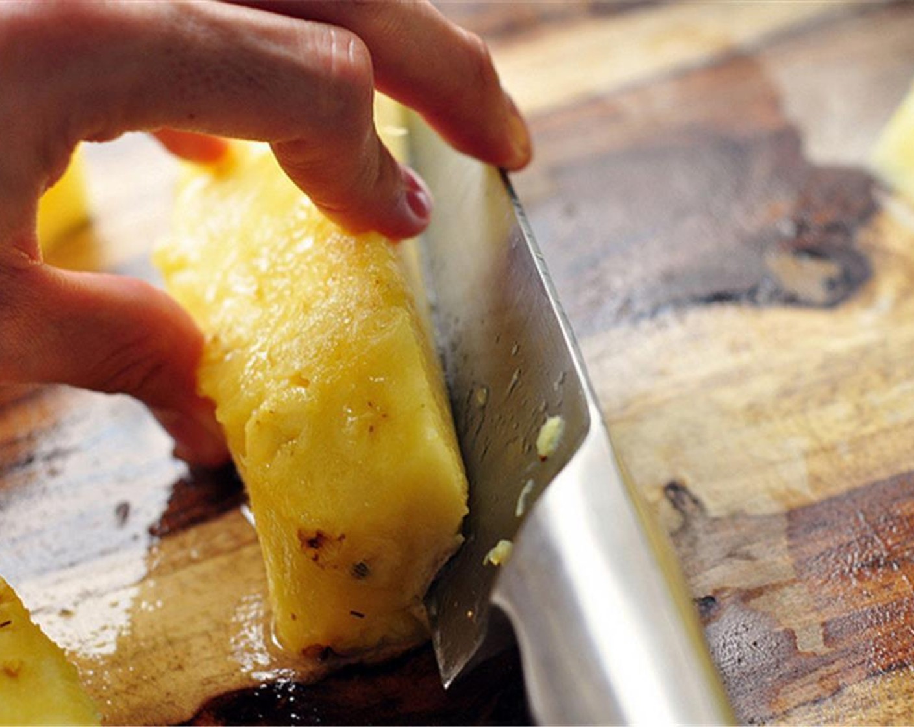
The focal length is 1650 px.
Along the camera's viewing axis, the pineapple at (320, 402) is 10.9 in out.
